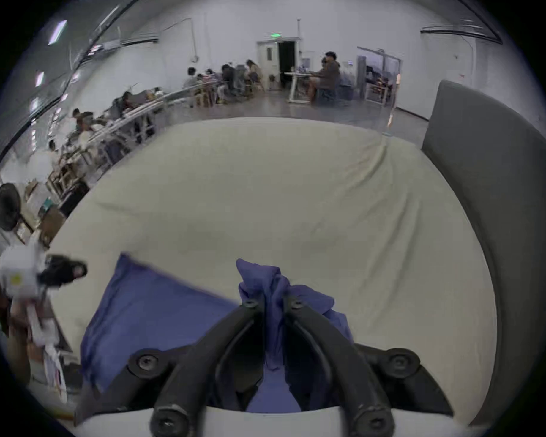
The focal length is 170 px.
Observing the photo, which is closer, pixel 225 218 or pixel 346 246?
pixel 346 246

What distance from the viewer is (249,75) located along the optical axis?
3.540 m

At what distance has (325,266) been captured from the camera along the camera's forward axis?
1.052 ft

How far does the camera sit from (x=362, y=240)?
13.95 inches

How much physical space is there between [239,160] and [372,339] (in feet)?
2.170

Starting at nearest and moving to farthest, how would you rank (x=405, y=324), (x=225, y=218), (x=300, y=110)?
(x=405, y=324) → (x=225, y=218) → (x=300, y=110)

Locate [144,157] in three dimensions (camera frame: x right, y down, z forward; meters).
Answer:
(-0.743, -0.356, 0.756)

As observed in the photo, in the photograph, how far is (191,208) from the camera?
17.72 inches

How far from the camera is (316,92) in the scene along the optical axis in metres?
3.219

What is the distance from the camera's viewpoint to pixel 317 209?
42.2cm

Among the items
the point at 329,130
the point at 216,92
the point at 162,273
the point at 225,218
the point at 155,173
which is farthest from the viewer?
the point at 216,92

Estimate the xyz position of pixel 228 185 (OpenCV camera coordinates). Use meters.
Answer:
(-0.137, -0.103, 0.508)

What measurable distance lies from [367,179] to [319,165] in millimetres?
173

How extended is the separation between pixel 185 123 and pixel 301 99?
3.415m

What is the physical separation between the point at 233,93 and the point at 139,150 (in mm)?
3825

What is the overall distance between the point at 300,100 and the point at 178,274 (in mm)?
4284

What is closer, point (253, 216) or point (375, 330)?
point (375, 330)

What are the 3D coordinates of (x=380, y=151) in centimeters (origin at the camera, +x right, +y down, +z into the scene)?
(50.8, -31.6, 65.5)

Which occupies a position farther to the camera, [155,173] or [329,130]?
[329,130]

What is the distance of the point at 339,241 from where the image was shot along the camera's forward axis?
35.8 centimetres

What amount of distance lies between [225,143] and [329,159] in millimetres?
484

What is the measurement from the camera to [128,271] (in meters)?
0.314

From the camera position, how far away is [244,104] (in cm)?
357.0
